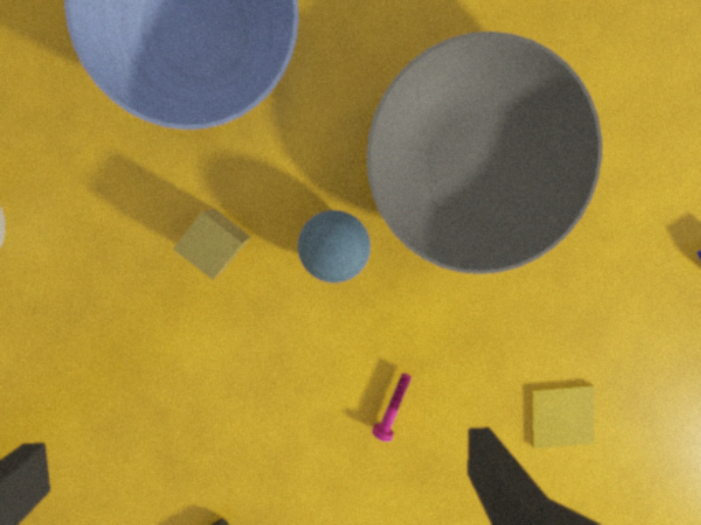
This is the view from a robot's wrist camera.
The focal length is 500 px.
<question>How far is the tile at (562, 416) from me, looking through this camera? Measure in metres. Just the number.</question>
<answer>0.448</answer>
<question>Depth of the spot at (52, 357) from the viewer? Measure in metres. Just the number.</question>
<answer>0.427</answer>
<question>Is the bolt at (392, 410) farther from the camera than the block at (211, 242), or is it the other way around?</question>
<answer>bolt</answer>
